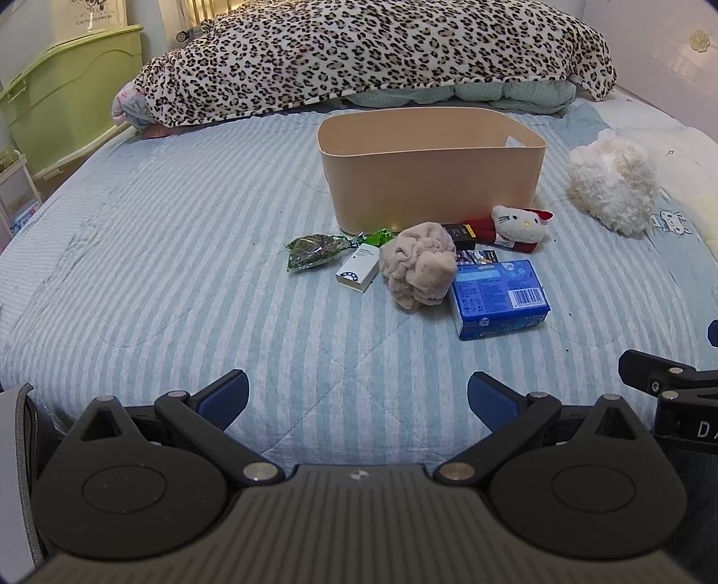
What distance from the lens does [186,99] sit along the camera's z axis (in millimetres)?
777

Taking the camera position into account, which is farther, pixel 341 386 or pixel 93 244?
pixel 93 244

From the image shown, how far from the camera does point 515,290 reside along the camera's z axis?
12.18 inches

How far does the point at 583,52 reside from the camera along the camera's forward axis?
615 mm

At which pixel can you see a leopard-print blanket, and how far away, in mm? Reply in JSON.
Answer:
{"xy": [368, 54], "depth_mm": 696}

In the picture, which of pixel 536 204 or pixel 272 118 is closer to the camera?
pixel 536 204

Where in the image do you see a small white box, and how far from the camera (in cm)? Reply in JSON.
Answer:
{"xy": [358, 271], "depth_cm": 36.7}

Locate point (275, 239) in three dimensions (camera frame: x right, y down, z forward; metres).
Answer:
(-0.116, -0.074, 0.443)

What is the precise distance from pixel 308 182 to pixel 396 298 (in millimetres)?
308

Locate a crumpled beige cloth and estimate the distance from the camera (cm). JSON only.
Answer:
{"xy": [418, 270], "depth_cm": 29.6}

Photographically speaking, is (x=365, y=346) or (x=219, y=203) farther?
(x=219, y=203)

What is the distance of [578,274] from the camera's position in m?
0.36

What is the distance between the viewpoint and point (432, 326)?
333 mm

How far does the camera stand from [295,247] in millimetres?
396

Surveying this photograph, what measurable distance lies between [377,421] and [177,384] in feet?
0.68

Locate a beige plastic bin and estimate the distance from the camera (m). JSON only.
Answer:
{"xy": [431, 180], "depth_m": 0.370}

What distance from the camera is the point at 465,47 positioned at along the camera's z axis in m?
0.66

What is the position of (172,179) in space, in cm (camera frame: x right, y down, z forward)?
(-40.6, -24.7, 61.2)

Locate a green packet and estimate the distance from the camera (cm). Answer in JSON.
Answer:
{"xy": [314, 252], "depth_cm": 38.7}

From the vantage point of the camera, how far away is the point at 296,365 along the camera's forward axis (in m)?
0.32

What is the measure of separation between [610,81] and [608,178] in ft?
2.15

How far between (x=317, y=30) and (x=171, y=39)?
3.745 ft

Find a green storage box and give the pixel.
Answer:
[67,99]
